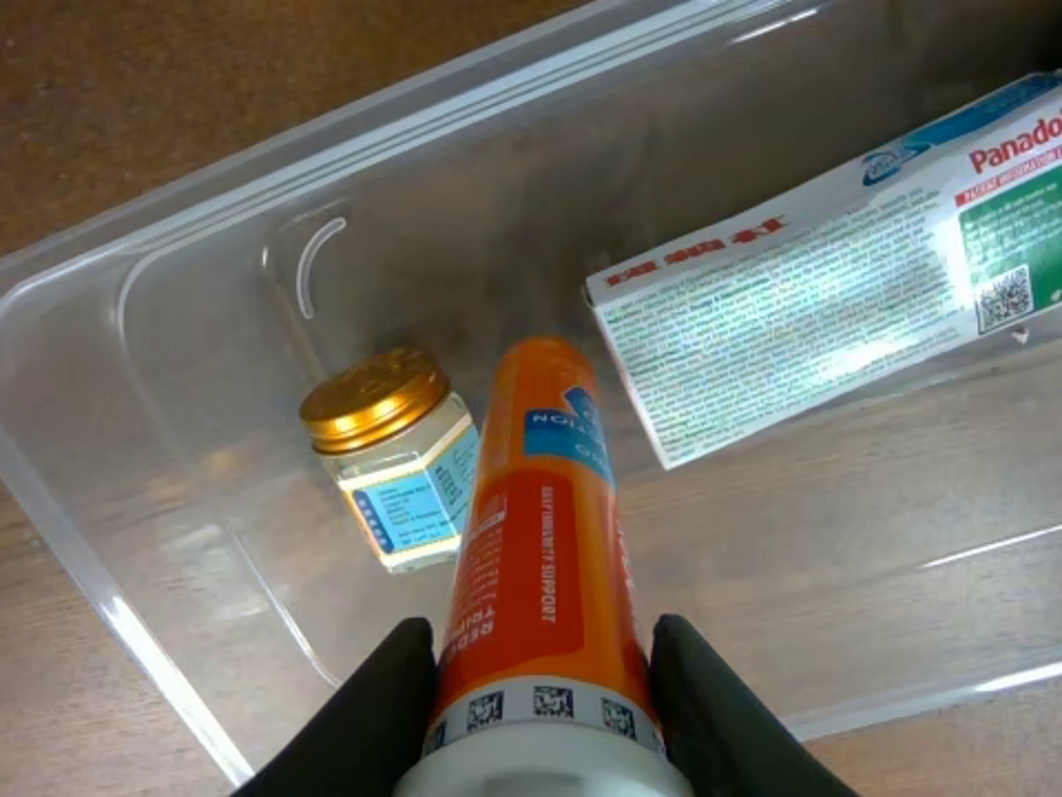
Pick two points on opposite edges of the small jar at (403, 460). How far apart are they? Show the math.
Actual size: about 3.7 cm
Edges: (346, 494), (470, 421)
Size in pixels = sqrt((470 - 346)^2 + (494 - 421)^2) = 144 px
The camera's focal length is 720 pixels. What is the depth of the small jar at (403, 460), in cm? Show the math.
Depth = focal length * actual size / size in pixels = 720 * 3.7 / 144 = 18.5 cm
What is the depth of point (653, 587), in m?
0.247
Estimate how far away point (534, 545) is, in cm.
10.0
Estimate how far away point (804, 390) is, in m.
0.181
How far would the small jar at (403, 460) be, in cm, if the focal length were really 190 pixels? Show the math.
Depth = focal length * actual size / size in pixels = 190 * 3.7 / 144 = 4.9 cm
